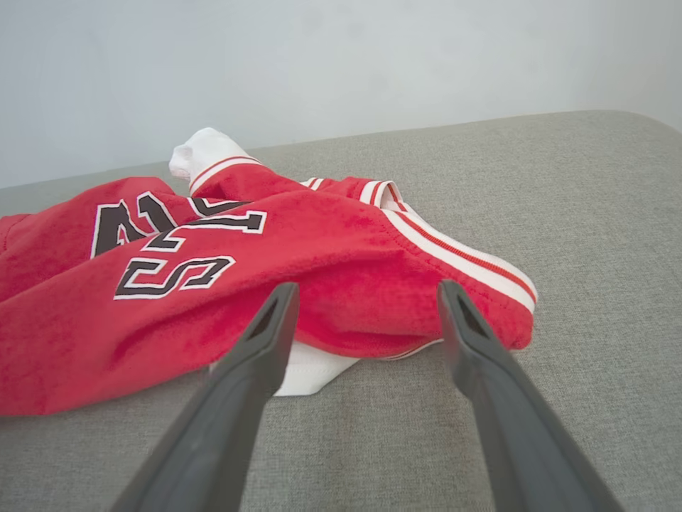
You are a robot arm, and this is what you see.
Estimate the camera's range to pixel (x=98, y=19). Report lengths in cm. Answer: ~53.8 cm
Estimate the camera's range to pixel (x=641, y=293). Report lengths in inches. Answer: ~7.3 in
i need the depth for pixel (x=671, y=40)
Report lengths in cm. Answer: ~47.3 cm
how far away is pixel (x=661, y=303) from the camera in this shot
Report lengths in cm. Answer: ~17.9 cm
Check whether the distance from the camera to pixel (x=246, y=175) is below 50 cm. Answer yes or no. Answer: yes
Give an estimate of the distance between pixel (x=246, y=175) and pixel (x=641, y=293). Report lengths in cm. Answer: ~26.5 cm
